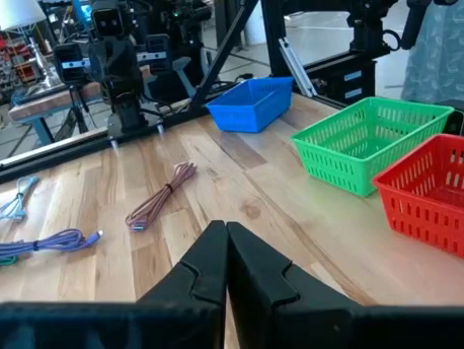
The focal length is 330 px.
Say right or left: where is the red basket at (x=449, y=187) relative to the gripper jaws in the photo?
Right.
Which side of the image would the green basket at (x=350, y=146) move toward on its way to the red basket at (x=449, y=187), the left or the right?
Right.
